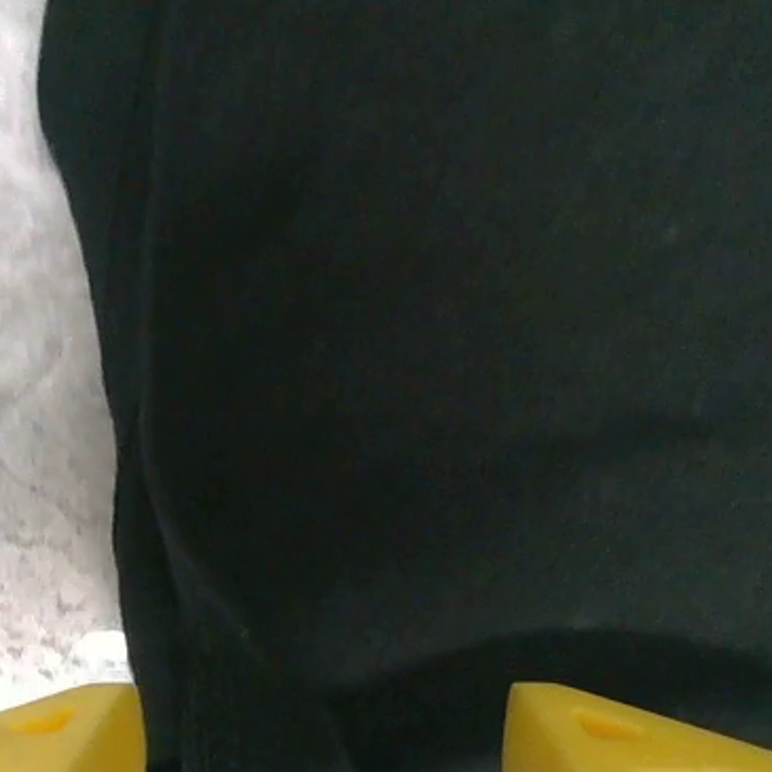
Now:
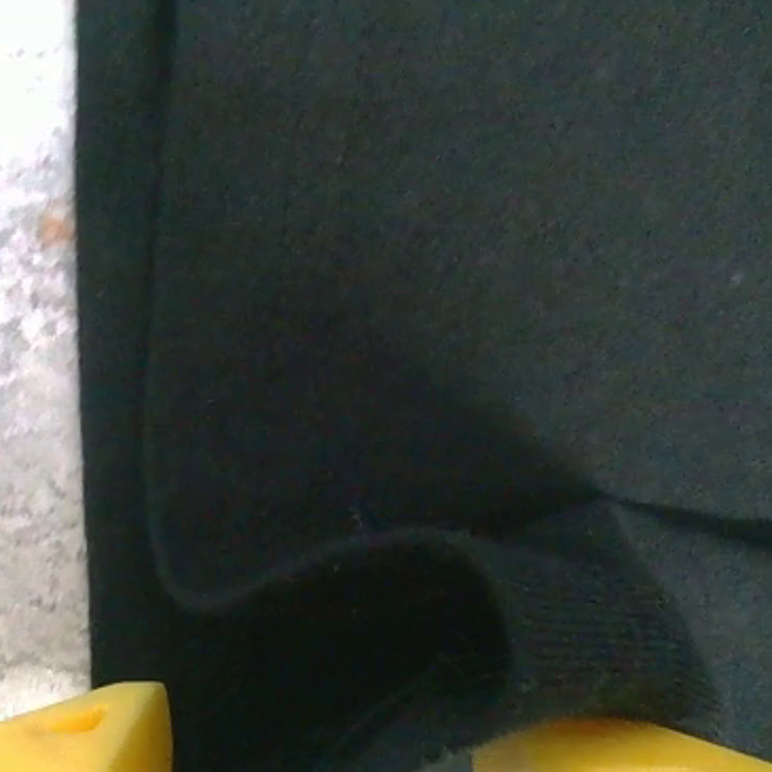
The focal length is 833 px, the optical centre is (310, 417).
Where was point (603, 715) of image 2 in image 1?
on the gripper
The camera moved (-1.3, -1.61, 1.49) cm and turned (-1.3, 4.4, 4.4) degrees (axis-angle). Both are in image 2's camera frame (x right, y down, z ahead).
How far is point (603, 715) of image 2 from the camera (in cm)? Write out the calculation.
In image 1: it moves with the camera, so can't triangulate
Estimated depth ≈ 7.9 cm
